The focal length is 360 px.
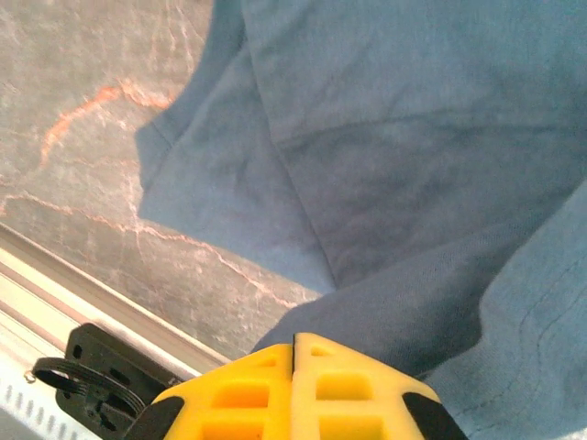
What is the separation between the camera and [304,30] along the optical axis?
158mm

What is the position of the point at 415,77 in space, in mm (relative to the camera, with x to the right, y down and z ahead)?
(53, -59, 149)

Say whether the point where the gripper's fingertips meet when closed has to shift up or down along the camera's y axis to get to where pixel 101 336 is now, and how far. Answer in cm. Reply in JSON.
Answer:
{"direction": "down", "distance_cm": 3.9}

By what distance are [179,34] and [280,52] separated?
0.059 m

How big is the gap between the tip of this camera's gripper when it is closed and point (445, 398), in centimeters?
6.6

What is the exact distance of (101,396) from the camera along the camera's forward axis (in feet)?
0.772

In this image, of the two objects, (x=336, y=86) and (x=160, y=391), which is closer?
(x=336, y=86)

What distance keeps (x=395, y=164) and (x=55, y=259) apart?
0.224 m

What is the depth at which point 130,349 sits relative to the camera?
229 millimetres

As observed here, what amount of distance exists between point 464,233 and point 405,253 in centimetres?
2.6

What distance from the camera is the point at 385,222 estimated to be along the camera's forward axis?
0.539 feet

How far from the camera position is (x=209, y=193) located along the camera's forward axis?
19.2 cm

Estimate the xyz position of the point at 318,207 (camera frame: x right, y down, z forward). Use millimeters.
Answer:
(14, -6, 173)

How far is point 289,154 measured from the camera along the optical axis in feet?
0.562

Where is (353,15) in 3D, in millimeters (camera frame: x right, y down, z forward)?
(27, -88, 152)

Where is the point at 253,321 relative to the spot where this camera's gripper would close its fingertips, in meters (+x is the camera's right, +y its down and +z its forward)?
(-0.021, 0.020, 0.104)

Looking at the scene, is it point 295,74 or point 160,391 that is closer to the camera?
point 295,74

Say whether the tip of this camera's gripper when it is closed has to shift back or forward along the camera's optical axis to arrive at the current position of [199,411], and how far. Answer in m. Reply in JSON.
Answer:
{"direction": "back", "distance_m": 0.033}

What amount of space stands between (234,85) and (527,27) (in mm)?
125

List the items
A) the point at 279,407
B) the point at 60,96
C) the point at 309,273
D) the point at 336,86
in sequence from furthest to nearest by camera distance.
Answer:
the point at 60,96 → the point at 309,273 → the point at 336,86 → the point at 279,407

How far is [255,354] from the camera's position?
8.3 cm

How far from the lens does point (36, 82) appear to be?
0.218m

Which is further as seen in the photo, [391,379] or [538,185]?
[538,185]

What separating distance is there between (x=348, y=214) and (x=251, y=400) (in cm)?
11.0

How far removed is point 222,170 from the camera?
18.7 cm

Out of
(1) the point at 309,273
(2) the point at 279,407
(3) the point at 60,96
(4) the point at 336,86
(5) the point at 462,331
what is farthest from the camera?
(3) the point at 60,96

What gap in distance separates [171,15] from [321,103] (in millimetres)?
93
